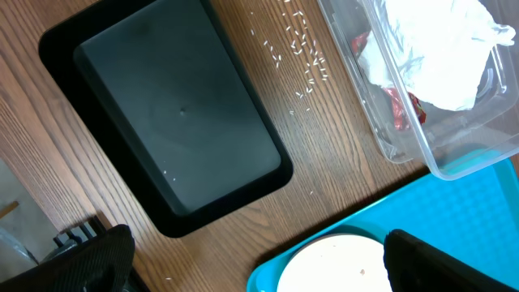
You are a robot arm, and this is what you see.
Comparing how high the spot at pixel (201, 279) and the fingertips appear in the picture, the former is lower.
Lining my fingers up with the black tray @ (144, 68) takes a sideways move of 140 millimeters left.
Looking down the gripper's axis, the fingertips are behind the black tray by 255 millimeters.
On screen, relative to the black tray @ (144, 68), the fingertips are lower.
